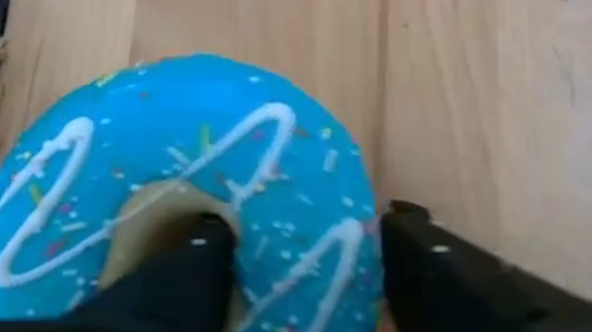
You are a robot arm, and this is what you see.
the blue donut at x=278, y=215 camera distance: 8cm
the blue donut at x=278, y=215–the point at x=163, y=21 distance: 6cm
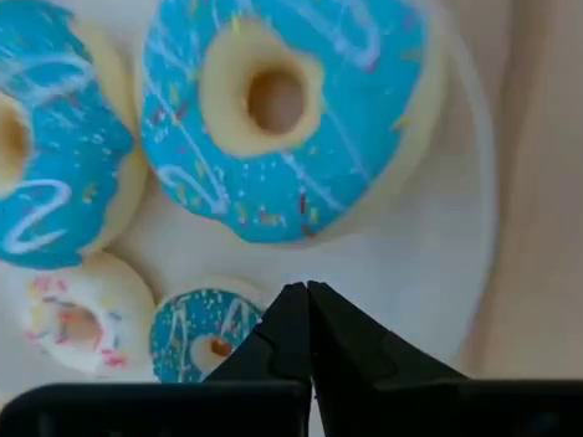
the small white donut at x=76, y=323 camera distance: 13cm
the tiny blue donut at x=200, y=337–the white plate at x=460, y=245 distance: 8cm
